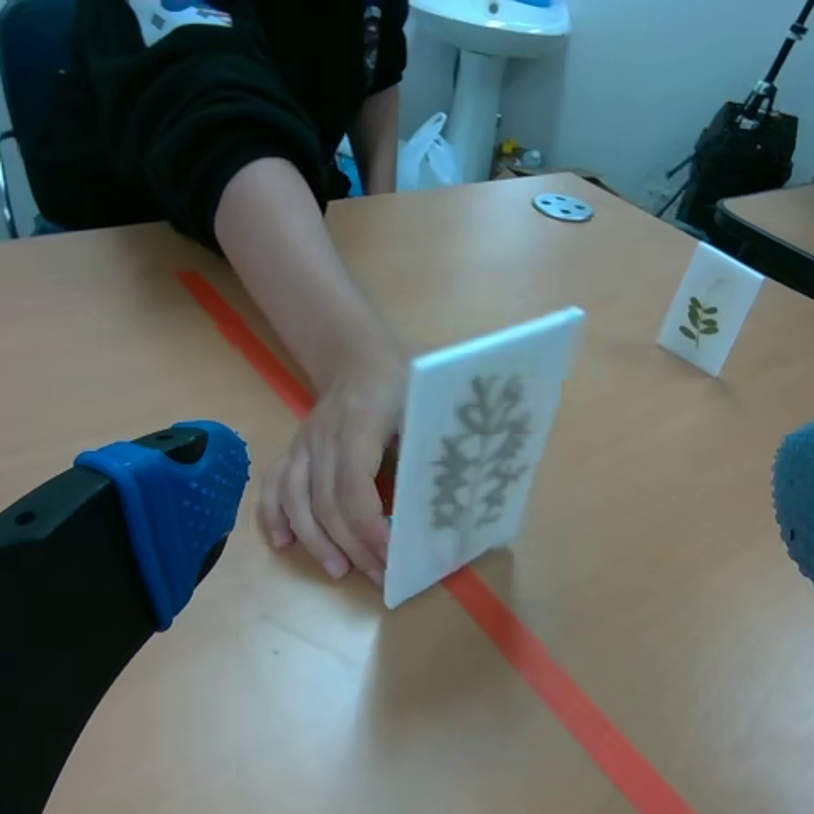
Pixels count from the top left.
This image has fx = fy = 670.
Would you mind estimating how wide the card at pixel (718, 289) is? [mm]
59 mm
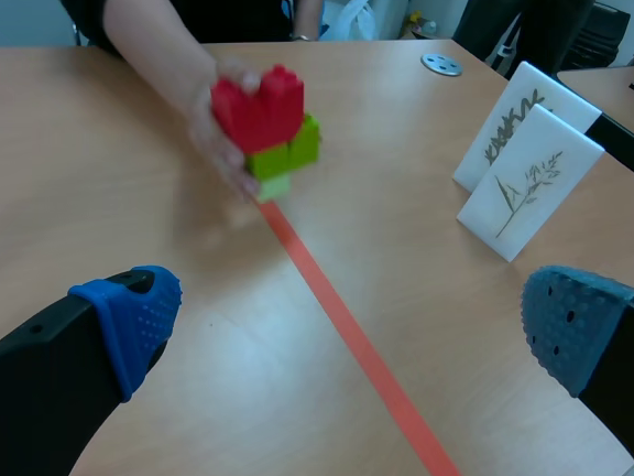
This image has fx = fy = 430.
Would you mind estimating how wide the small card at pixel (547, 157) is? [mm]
72 mm
